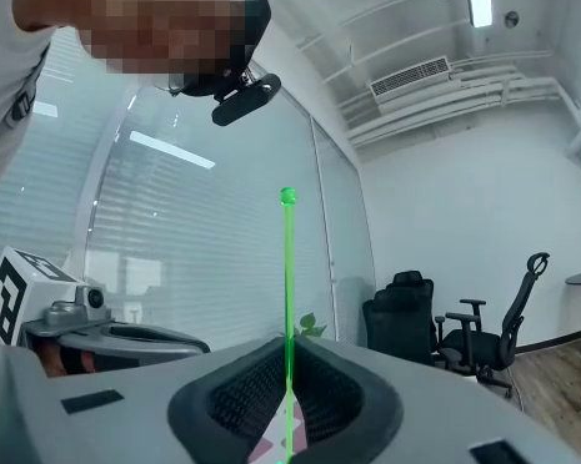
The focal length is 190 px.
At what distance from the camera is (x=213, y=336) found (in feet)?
1.56

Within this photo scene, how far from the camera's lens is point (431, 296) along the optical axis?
158.7 cm

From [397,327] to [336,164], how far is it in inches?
55.21

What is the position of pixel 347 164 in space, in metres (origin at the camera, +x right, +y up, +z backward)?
(0.616, 0.739, -1.935)

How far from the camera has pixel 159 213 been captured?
1.446 feet

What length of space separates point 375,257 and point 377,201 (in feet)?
2.33

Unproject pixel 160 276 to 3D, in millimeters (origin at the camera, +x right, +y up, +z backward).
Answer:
(-326, -109, -413)

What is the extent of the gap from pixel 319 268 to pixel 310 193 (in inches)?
17.33

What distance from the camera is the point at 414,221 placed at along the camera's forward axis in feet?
6.34

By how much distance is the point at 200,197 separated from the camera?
0.55 metres

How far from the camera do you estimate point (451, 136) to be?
1.76 m

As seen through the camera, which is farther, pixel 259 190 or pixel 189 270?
pixel 259 190

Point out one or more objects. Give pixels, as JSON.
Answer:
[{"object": "stick", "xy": [288, 301]}]

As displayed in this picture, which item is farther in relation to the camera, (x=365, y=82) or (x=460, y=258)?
(x=365, y=82)

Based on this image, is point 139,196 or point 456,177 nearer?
point 139,196

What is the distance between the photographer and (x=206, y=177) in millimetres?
582

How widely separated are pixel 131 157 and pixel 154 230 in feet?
0.68

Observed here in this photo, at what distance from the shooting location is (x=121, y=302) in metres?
0.33
